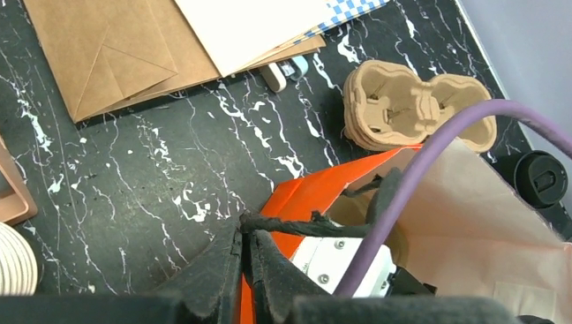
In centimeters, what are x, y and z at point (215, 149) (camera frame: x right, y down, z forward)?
(-8.3, -1.4, 44.3)

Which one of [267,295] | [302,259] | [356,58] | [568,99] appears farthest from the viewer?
[568,99]

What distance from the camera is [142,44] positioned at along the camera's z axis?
1.198 ft

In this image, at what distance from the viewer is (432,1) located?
0.630 meters

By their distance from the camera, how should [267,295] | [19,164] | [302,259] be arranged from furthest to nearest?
[19,164]
[302,259]
[267,295]

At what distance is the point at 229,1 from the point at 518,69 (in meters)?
0.506

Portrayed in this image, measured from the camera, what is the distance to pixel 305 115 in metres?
0.500

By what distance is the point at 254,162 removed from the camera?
0.460m

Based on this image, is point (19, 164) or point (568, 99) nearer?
point (19, 164)

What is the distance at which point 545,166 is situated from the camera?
0.579 metres

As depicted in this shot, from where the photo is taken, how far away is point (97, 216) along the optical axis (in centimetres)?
37.7

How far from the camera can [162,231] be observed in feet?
1.317

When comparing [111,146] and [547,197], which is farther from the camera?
[547,197]

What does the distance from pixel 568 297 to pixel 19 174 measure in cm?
50.1

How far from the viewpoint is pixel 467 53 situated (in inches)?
25.19

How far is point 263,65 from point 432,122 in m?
0.223

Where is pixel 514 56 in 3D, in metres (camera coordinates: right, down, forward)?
(0.372, -0.173, 0.665)

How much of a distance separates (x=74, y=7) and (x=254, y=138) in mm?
235

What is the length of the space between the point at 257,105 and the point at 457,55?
35.5cm

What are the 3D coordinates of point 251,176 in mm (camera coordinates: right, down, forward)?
(-42, 17, 454)

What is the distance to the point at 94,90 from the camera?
0.362 meters

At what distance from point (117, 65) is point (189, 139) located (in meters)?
0.110

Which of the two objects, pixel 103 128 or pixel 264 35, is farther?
pixel 264 35
